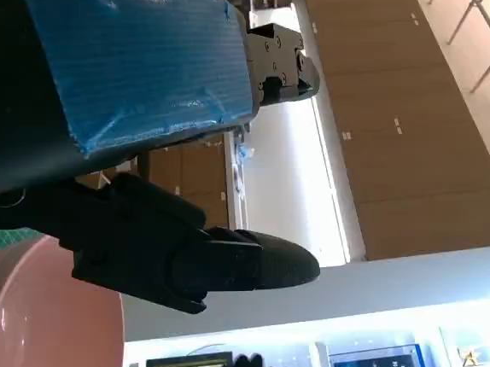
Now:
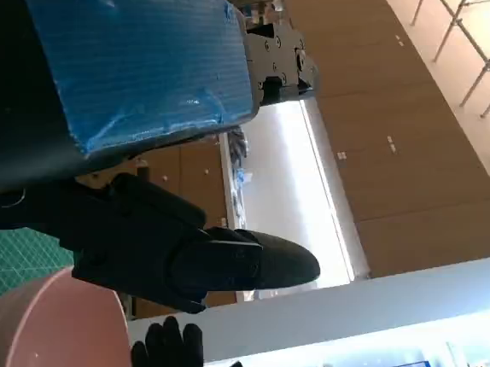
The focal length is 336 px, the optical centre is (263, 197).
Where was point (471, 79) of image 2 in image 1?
[485, 65]
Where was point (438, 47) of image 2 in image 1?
[454, 28]
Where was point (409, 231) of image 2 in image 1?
[409, 216]
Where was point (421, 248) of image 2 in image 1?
[419, 234]
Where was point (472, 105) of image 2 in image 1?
[483, 92]
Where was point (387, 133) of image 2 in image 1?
[394, 115]
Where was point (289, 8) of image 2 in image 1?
out of view
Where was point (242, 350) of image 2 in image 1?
[235, 323]
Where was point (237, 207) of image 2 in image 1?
[237, 182]
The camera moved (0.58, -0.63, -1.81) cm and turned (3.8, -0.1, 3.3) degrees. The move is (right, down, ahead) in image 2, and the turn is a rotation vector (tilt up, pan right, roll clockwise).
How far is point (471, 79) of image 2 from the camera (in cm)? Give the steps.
In image 1: (485, 65)
Lens distortion: small
Corrected for the turn = (485, 65) rotated by (-3.8, 0.1, -3.3) degrees = (473, 78)
Parallax in x = 473 − 471 = 2 px, too small to triangulate
Depth by eye ≈ 264.5 cm
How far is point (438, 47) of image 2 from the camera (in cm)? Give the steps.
In image 1: (454, 28)
Lens distortion: small
Corrected for the turn = (454, 28) rotated by (-3.8, 0.1, -3.3) degrees = (440, 45)
Parallax in x = 440 − 438 = 2 px, too small to triangulate
Depth by eye ≈ 284.3 cm
